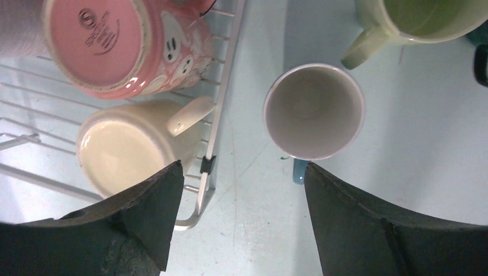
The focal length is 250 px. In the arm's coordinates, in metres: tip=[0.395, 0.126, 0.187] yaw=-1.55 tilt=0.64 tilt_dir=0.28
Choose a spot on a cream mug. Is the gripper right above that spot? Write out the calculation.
Cream mug: at (433, 16)
Spot straight below the gripper: (270, 113)
Gap right in the image ≈ 0.160 m
Gap up in the image ≈ 0.106 m
Image right, in the arm's axes = (cos(yaw), sin(yaw)) = (cos(-1.55), sin(-1.55)) = (0.021, -1.000)
Image up, in the arm's axes = (-sin(yaw), cos(yaw)) = (1.000, 0.021)
Move = gap right * image right + gap up * image up = 0.160 * (0.021, -1.000) + 0.106 * (1.000, 0.021) = (0.109, -0.158) m
New position = tip + move = (0.395, 0.126) + (0.109, -0.158) = (0.504, -0.032) m
Length of the move = sqrt(0.109^2 + (-0.158)^2) = 0.192 m
Lined up (within 0.02 m)? 0.192 >= 0.02, so no
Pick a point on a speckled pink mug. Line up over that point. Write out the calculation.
Speckled pink mug: at (131, 46)
Spot straight below the gripper: (270, 113)
Gap right in the image ≈ -0.075 m
Gap up in the image ≈ 0.071 m
Image right, in the arm's axes = (cos(yaw), sin(yaw)) = (cos(-1.55), sin(-1.55)) = (0.021, -1.000)
Image up, in the arm's axes = (-sin(yaw), cos(yaw)) = (1.000, 0.021)
Move = gap right * image right + gap up * image up = -0.075 * (0.021, -1.000) + 0.071 * (1.000, 0.021) = (0.069, 0.076) m
New position = tip + move = (0.395, 0.126) + (0.069, 0.076) = (0.464, 0.202) m
Length of the move = sqrt(0.069^2 + 0.076^2) = 0.103 m
Lined up before moving (within 0.02 m)? 0.103 >= 0.02, so no
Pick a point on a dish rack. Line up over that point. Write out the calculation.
Dish rack: at (46, 108)
Spot straight below the gripper: (270, 113)
Gap right in the image ≈ -0.338 m
Gap up in the image ≈ -0.003 m
Image right, in the arm's axes = (cos(yaw), sin(yaw)) = (cos(-1.55), sin(-1.55)) = (0.021, -1.000)
Image up, in the arm's axes = (-sin(yaw), cos(yaw)) = (1.000, 0.021)
Move = gap right * image right + gap up * image up = -0.338 * (0.021, -1.000) + (-0.003) * (1.000, 0.021) = (-0.010, 0.338) m
New position = tip + move = (0.395, 0.126) + (-0.010, 0.338) = (0.385, 0.464) m
Length of the move = sqrt((-0.010)^2 + 0.338^2) = 0.338 m
Lined up before moving (within 0.02 m)? 0.338 >= 0.02, so no
